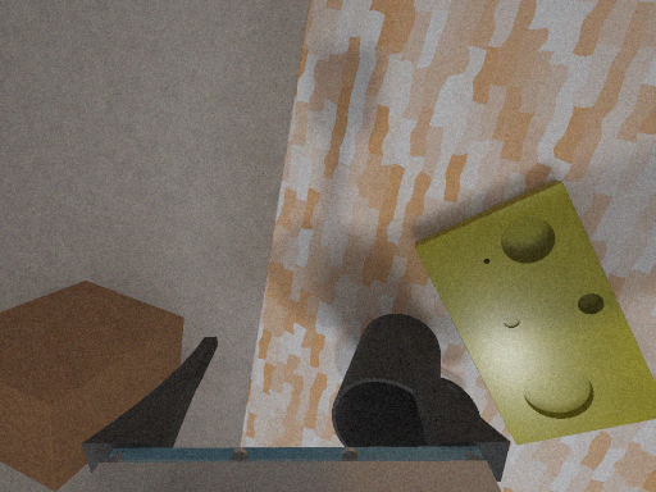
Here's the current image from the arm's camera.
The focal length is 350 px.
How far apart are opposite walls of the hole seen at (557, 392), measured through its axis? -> 0.054m
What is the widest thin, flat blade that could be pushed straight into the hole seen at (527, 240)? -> 0.039m
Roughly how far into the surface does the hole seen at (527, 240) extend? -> 0.014m
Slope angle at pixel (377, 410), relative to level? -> 90 deg
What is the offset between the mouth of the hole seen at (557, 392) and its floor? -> 0.008m
